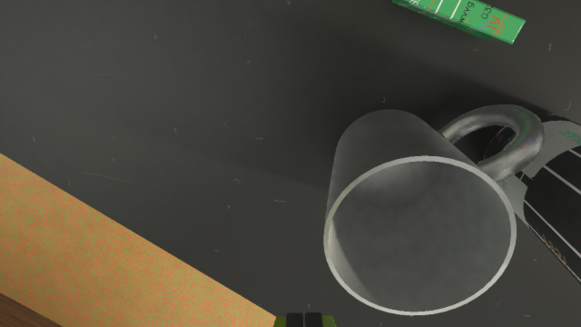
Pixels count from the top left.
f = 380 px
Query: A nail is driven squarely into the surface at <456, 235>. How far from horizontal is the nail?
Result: 3°
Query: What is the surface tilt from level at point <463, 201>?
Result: 87°
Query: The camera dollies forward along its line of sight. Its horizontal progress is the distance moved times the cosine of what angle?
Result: 67°
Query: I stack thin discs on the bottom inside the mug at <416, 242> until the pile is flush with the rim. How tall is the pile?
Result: 8.1 cm
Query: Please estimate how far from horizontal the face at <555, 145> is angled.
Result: 90°
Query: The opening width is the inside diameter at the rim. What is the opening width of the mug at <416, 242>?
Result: 6.8 cm
